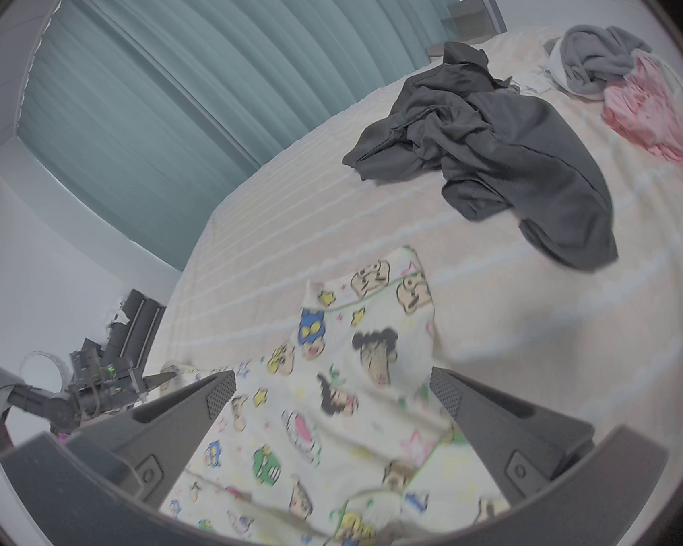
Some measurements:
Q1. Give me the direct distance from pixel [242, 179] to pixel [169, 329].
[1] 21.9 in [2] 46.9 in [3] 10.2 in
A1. 2

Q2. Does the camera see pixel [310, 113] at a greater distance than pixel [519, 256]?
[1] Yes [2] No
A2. 1

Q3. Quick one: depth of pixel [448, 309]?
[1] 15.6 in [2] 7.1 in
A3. 2

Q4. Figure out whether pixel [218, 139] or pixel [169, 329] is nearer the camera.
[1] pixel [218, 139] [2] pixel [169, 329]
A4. 2

